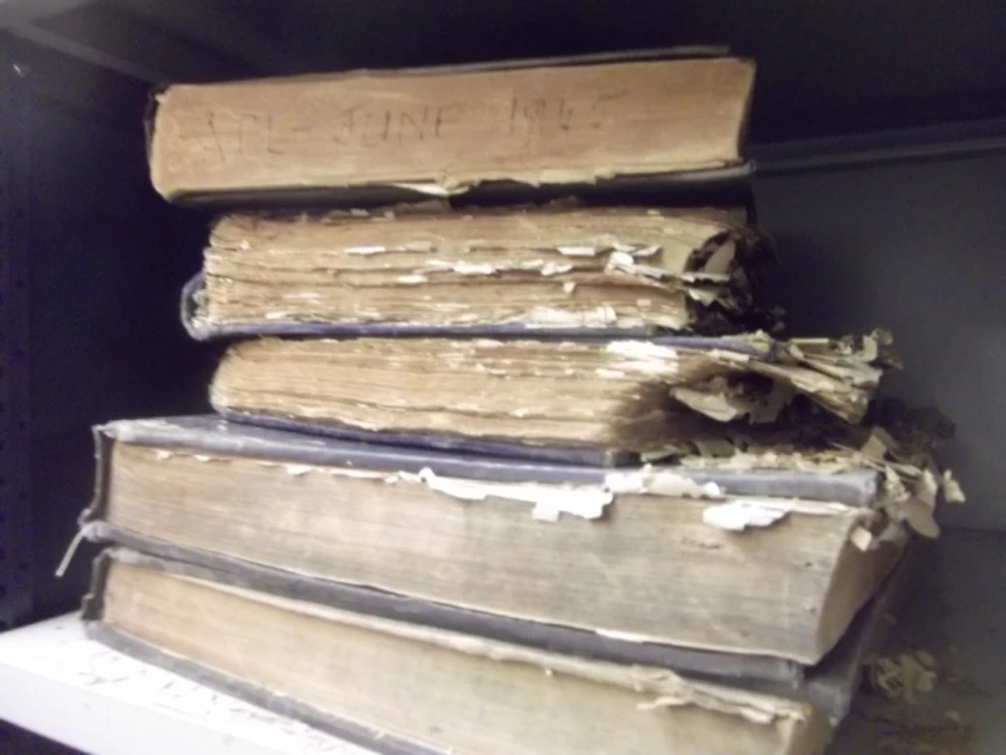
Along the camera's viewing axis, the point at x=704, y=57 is 92 cm out.
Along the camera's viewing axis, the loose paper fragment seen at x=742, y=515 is 80 cm out.
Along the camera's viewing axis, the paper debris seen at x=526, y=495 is 87 cm out.
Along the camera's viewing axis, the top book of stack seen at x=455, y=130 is 98 cm out.
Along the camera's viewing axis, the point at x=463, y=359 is 96 cm out.
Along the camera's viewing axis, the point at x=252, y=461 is 100 cm out.
